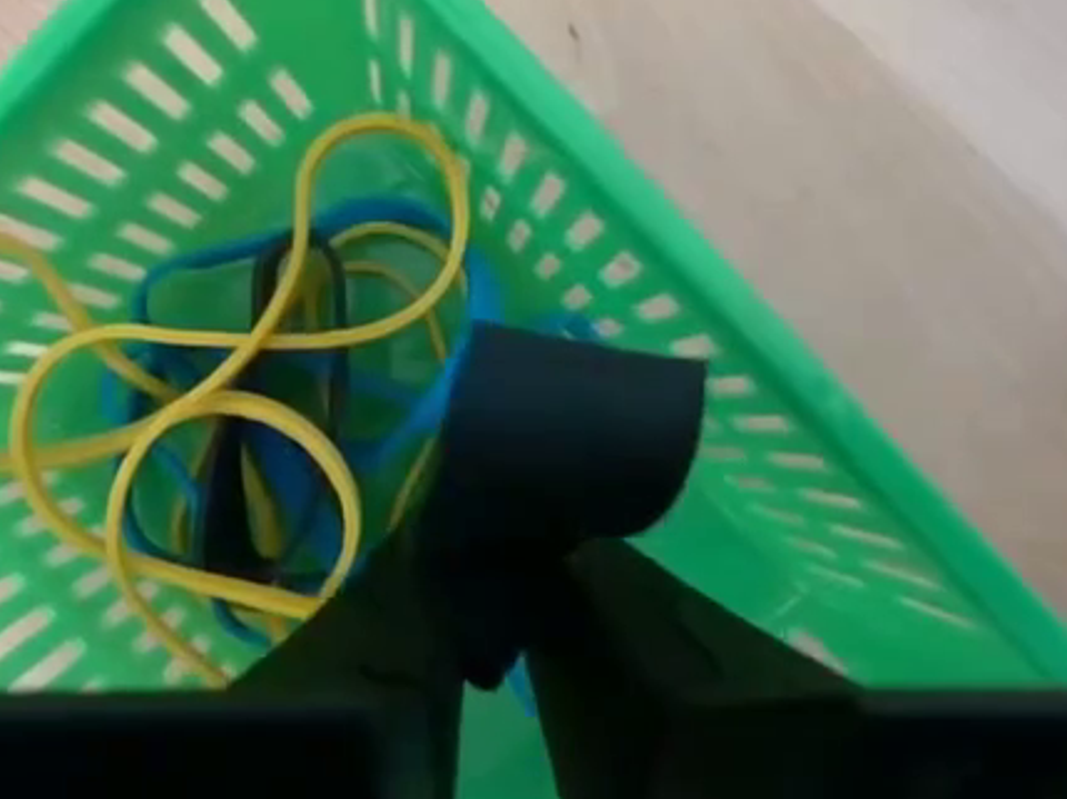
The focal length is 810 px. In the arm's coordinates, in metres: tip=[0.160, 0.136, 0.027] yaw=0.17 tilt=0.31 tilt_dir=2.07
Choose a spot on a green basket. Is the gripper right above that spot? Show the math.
Green basket: at (230, 41)
Spot straight below the gripper: (501, 468)
Offset right in the image ≈ -0.038 m
Offset up in the image ≈ 0.066 m
Image right, in the arm's axes = (cos(yaw), sin(yaw)) = (cos(0.17), sin(0.17)) = (0.986, 0.169)
Image up, in the arm's axes = (-sin(yaw), cos(yaw)) = (-0.169, 0.986)
Move = offset right * image right + offset up * image up = -0.038 * (0.986, 0.169) + 0.066 * (-0.169, 0.986) = (-0.049, 0.059) m
New position = tip + move = (0.160, 0.136) + (-0.049, 0.059) = (0.111, 0.195) m
Length of the move = sqrt((-0.049)^2 + 0.059^2) = 0.077 m
Lined up (within 0.02 m)? 0.077 >= 0.02, so no
